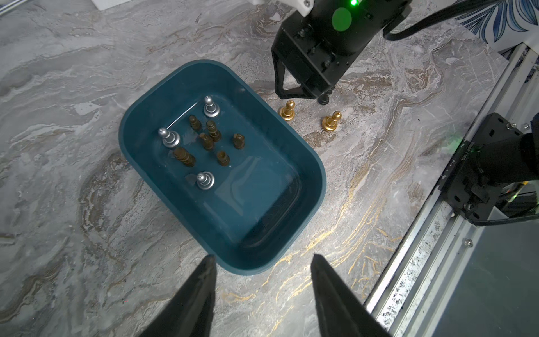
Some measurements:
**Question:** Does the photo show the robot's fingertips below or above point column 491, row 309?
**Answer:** above

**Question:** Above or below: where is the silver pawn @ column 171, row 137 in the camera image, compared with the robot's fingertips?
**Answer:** above

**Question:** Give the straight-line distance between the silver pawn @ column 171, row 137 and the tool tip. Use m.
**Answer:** 0.234

